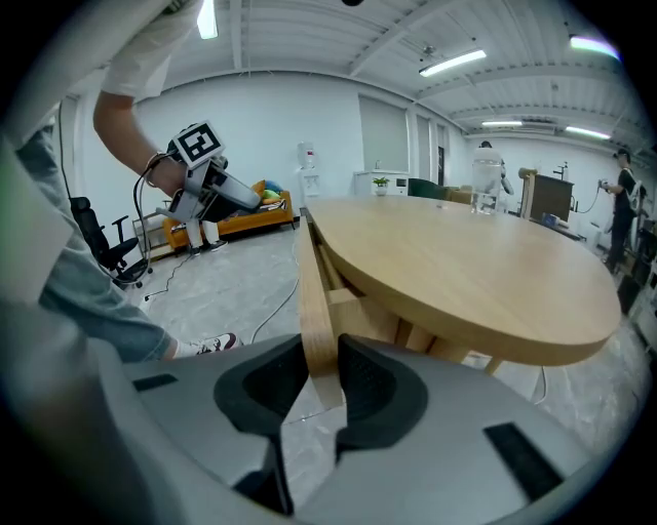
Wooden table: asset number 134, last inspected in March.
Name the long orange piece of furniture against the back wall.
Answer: A sofa.
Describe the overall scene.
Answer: A gripper reaches toward a light wooden table with a rounded top in a large white room. A person on the left has a device with a black-and-white square marker at their hand, and other people are in the background. Furniture stands around the room, and cables run across the grey floor.
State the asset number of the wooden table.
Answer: Asset number 134.
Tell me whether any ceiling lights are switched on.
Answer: Yes, several ceiling lights are on.
Is it the coffee table located at (462, 277) or the spot at (339, 119) that's farther from the camera?
Answer: the spot at (339, 119)
Distance from the spot at (324, 176) to the coffee table located at (462, 277)?
Answer: 291 centimetres
Work out which of the spot at (324, 176) and the spot at (196, 283) is closer to the camera.
Answer: the spot at (196, 283)
